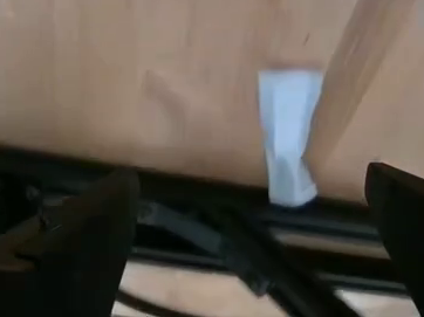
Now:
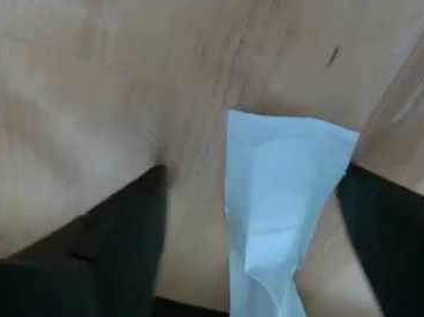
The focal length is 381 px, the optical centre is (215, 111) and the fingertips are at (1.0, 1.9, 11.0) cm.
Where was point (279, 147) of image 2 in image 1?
[285, 87]
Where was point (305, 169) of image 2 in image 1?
[300, 94]
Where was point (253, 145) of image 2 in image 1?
[273, 84]
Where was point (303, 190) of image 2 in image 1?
[300, 108]
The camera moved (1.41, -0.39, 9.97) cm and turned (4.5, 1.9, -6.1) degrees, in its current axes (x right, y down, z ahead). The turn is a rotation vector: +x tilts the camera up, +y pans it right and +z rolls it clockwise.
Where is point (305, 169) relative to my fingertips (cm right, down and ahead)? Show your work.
Same point in image 1: (300, 94)
Lens distortion: small
With the camera's turn undone = (300, 94) rotated by (-4.5, -1.9, 6.1) degrees = (287, 132)
Shift in y = 132 - 169 = -37 px
Pixels from centre = 132 - 111 = 21 px
Depth = (focal length * move down - pixels from centre * move ahead) / shift = (381 * (-0.39) - 21 * 9.97) / (-37) = (-148.59 - 209.37) / (-37) = -357.96 / (-37) = 9.7 cm
Right of the camera = (x - centre x) * depth / focal length = (305 - 215) * 9.7 / 381 = 2.3 cm
Down from the camera = (y - centre y) * depth / focal length = (169 - 111) * 9.7 / 381 = 1.5 cm
From the fingertips = (right, down, depth) - fingertips = (2.3, 1.5, 9.7) - (1.0, 1.9, 11.0) = (1.3, -0.4, -1.3) cm
Is that point where the fingertips would close? yes
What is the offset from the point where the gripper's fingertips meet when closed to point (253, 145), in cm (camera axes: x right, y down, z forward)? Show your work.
Same point in image 1: (273, 84)
Lens distortion: small, but the parallax is too slight for a reliable depth
Depth by eye ~ 9.4 cm
Right of the camera = (x - centre x) * depth / focal length = (253 - 215) * 9.4 / 381 = 0.9 cm
Down from the camera = (y - centre y) * depth / focal length = (145 - 111) * 9.4 / 381 = 0.8 cm
From the fingertips = (right, down, depth) - fingertips = (0.9, 0.8, 9.4) - (1.0, 1.9, 11.0) = (-0.1, -1.1, -1.6) cm
Is that point where the fingertips would close? maybe
